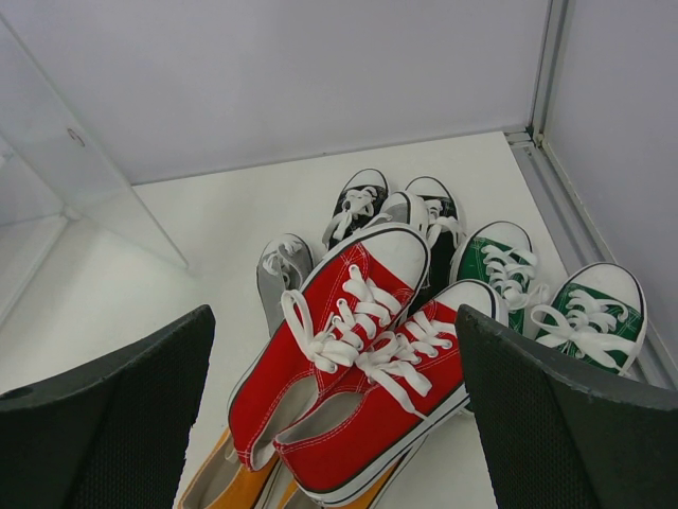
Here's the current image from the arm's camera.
> Loading items starting from the right side of the image, is the red shoe at pixel (x=363, y=283) loaded before or after the orange shoe at pixel (x=222, y=485)?
before
> If you stuck a marker halfway between the red shoe at pixel (x=363, y=283) and the orange shoe at pixel (x=222, y=485), which side of the marker would the red shoe at pixel (x=363, y=283) be on, left or right?
right
> If the grey shoe at pixel (x=286, y=260) were slid left in the camera's view with the gripper held still, would the two get closer?
no
> Which edge of the green sneaker at pixel (x=594, y=320), left or right as the camera sees it, should a person grab to hold it at the end nearest the gripper?
left
